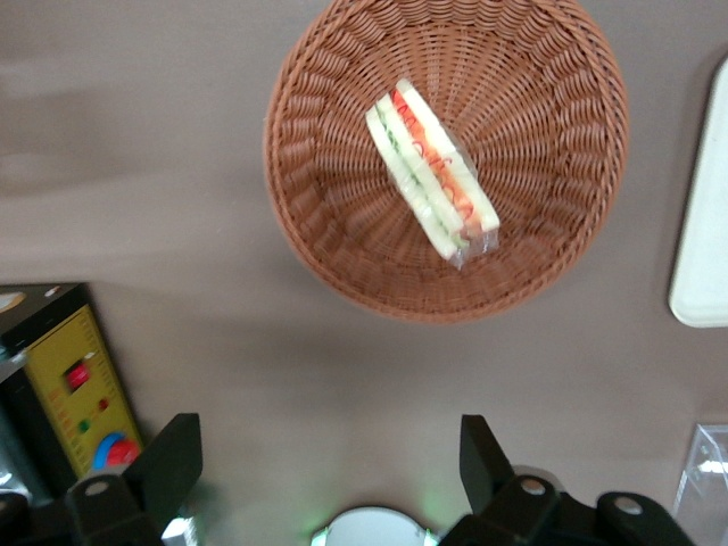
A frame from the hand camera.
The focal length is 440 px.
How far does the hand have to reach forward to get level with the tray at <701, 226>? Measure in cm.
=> 26.4
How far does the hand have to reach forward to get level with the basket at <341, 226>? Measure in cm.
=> 28.5
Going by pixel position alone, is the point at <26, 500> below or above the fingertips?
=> below
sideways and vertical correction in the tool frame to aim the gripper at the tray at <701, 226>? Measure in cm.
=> 33.1 right, 5.9 up
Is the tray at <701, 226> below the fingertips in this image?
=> no
